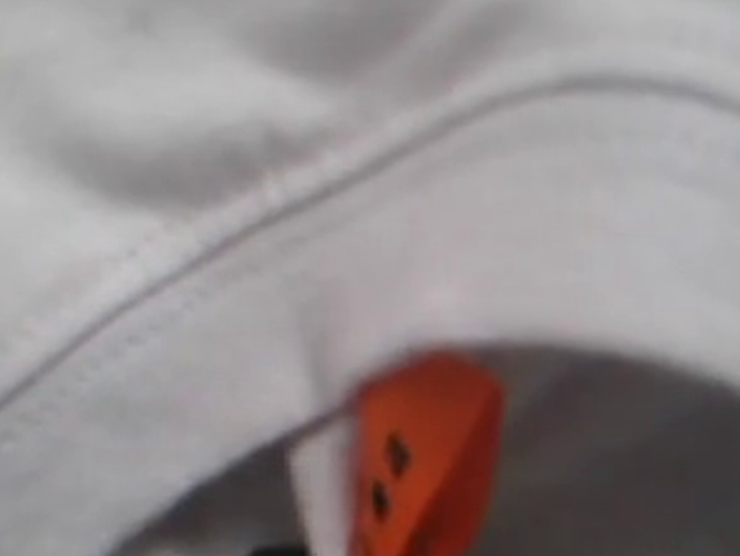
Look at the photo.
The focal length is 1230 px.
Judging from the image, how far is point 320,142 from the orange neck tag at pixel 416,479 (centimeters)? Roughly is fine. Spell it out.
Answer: three centimetres
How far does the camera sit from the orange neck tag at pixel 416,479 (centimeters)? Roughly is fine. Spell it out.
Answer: ten centimetres
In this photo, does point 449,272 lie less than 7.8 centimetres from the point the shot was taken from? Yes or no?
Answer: no
